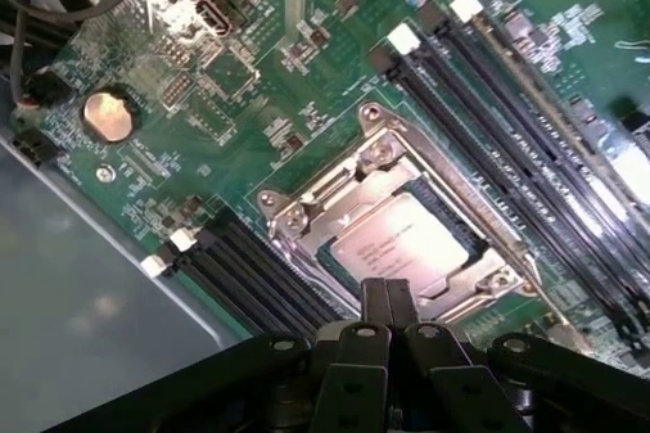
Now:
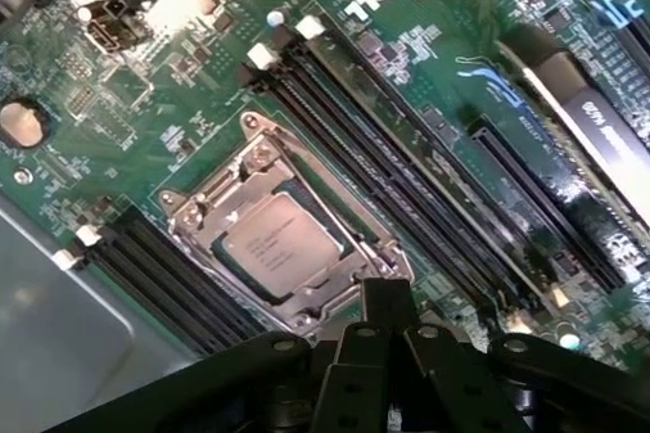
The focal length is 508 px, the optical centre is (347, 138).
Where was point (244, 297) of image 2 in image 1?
[347, 307]
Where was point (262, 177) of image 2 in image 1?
[383, 177]
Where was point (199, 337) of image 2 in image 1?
hidden
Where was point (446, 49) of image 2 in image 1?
[606, 32]
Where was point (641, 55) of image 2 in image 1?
out of view
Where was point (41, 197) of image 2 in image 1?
[124, 196]
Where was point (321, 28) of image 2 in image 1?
[479, 7]
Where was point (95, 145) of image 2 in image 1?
[188, 140]
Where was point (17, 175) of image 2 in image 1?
[99, 172]
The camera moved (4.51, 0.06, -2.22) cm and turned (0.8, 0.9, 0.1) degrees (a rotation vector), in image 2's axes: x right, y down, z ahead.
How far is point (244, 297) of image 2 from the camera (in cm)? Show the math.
Match in image 1: (347, 307)
Lens distortion: small
Corrected for the turn = (347, 307) rotated by (-0.8, -0.9, -0.1) degrees = (339, 315)
Shift in x = 339 − 244 = 95 px
Pixels from centre = 339 − 347 = -8 px
Depth = (focal length × move right − pixels from centre × move ahead) ÷ shift = (508 × 4.51 − (-8) × (-2.22)) ÷ 95 = (2291.08 − 17.76) ÷ 95 = 2273.32 ÷ 95 = 23.9 cm
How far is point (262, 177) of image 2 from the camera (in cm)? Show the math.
Match in image 1: (383, 177)
Lens distortion: small
Corrected for the turn = (383, 177) rotated by (-0.8, -0.9, -0.1) degrees = (375, 184)
Shift in x = 375 − 262 = 113 px
Pixels from centre = 375 − 347 = 28 px
Depth = (focal length × move right − pixels from centre × move ahead) ÷ shift = (508 × 4.51 − 28 × (-2.22)) ÷ 113 = (2291.08 − (-62.16)) ÷ 113 = 2353.24 ÷ 113 = 20.8 cm
